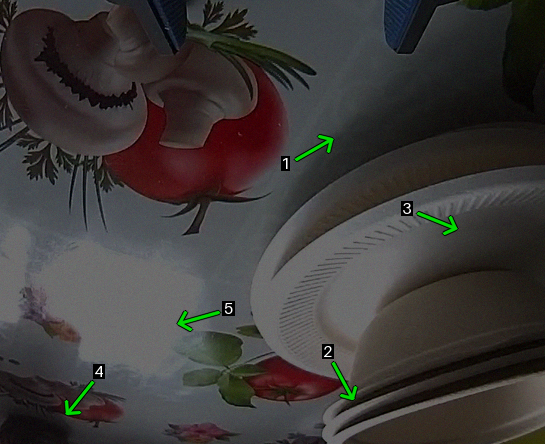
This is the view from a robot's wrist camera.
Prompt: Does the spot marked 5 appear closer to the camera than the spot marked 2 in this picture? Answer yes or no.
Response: no

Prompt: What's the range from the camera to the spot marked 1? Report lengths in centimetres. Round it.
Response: Somewhere near 16 cm.

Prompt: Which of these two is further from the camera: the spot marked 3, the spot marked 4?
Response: The farther one is the spot marked 4.

